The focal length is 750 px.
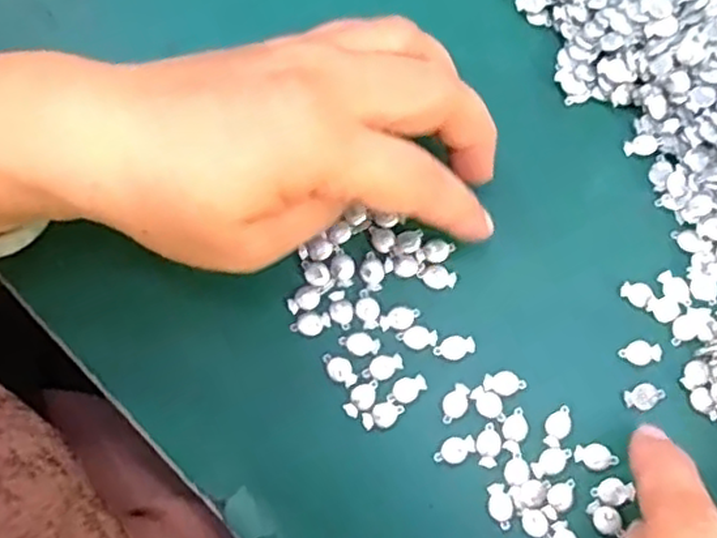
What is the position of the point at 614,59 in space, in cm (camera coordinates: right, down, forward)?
(9.6, -7.9, 27.4)

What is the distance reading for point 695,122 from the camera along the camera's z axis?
263mm

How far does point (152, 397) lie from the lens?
0.28 metres

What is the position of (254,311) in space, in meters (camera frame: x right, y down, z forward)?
(-0.037, 0.015, 0.277)

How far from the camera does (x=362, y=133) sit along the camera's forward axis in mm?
219

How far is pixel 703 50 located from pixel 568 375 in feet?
0.42

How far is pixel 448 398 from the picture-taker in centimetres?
26.0

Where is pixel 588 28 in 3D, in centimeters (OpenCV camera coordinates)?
(8.7, -9.2, 27.7)

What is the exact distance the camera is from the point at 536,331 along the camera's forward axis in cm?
26.2

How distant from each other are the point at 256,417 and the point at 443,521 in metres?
0.07

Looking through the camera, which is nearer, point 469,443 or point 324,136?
point 324,136

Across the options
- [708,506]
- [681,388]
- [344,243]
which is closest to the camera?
[708,506]

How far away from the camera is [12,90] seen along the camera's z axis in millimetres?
226

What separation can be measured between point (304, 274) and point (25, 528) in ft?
0.41

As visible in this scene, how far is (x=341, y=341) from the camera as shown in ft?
0.88

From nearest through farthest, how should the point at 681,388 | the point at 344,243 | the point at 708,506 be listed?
1. the point at 708,506
2. the point at 681,388
3. the point at 344,243

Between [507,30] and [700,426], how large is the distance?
0.17m

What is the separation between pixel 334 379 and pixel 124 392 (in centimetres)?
7.6

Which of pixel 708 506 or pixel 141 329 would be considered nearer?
pixel 708 506

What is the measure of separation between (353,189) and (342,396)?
0.08 metres

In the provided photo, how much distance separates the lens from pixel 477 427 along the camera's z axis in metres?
0.26

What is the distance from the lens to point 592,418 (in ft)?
0.83
